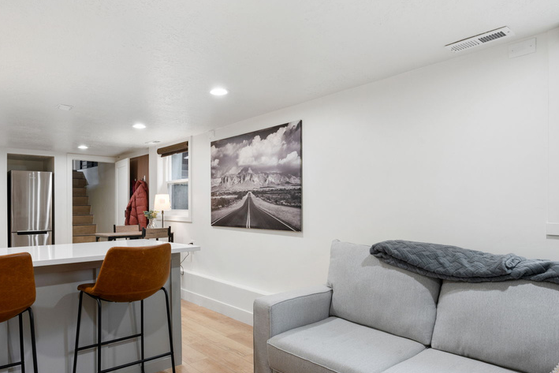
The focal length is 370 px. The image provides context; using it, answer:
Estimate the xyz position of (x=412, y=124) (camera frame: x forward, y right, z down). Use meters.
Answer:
(2.95, 0.97, -0.46)

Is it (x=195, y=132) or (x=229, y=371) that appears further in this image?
(x=195, y=132)

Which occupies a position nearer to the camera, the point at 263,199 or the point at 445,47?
the point at 445,47

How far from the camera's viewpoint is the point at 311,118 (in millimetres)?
3628

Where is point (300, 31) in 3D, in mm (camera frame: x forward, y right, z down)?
(2237, 108, -889)

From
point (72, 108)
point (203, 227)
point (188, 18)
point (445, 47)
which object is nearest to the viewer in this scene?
point (188, 18)

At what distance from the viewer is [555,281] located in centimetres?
194

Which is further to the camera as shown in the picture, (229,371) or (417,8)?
(229,371)

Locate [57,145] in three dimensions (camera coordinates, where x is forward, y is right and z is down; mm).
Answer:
(5554, -3552, -656)

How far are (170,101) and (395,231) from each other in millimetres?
2294

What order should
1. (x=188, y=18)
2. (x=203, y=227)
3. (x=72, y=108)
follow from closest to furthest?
(x=188, y=18), (x=72, y=108), (x=203, y=227)

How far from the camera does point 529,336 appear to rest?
1874 mm

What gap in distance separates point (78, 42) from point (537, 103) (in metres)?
2.76

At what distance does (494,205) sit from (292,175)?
1.73m

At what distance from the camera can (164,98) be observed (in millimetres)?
3354

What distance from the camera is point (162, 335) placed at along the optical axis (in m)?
2.71

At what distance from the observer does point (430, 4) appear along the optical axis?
2013mm

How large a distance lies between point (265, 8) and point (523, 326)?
6.61ft

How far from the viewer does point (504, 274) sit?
207 cm

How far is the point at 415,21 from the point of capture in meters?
2.19

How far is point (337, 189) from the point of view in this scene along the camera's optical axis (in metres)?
3.40

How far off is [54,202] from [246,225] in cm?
404

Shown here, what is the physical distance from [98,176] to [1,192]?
2.15m
